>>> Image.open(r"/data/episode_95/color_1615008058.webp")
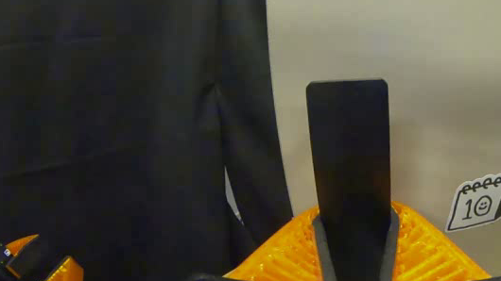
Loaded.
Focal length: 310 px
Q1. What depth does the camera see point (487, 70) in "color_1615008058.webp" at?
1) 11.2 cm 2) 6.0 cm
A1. 1

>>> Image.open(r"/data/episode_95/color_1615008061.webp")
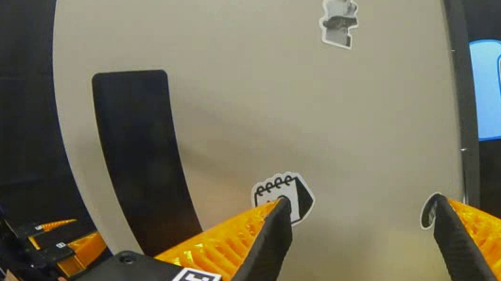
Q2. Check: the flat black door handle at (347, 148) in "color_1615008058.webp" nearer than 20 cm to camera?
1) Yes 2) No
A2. 1

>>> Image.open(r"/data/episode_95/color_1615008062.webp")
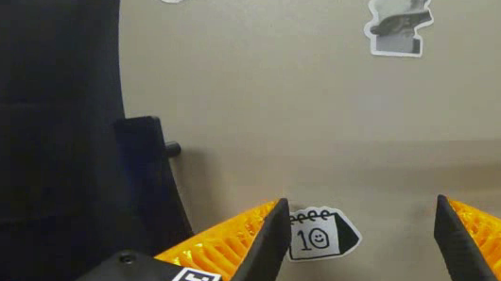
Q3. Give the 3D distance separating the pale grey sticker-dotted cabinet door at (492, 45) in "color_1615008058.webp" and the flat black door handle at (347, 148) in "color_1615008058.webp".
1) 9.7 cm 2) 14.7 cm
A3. 1

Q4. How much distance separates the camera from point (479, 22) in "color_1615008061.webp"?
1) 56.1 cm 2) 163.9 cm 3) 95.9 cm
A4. 1

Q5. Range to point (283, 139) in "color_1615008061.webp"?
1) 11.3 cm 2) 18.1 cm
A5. 2

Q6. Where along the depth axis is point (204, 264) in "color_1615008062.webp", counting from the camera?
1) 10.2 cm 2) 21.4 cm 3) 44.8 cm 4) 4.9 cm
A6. 1

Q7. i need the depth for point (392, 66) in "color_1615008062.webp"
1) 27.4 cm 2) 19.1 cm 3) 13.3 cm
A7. 3

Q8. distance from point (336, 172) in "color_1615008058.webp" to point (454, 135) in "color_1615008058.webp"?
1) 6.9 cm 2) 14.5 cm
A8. 1

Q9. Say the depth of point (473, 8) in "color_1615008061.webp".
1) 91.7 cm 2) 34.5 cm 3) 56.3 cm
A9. 3

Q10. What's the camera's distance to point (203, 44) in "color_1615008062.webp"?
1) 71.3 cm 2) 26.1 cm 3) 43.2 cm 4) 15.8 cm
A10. 4

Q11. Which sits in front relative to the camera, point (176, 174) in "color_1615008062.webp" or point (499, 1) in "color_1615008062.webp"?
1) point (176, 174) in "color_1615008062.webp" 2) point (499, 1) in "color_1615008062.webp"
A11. 2

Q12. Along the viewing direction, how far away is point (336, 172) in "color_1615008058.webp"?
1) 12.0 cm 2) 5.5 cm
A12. 1

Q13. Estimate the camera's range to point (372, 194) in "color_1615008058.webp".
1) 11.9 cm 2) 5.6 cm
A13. 1

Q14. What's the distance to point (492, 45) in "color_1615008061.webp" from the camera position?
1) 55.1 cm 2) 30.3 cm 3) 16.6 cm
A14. 1

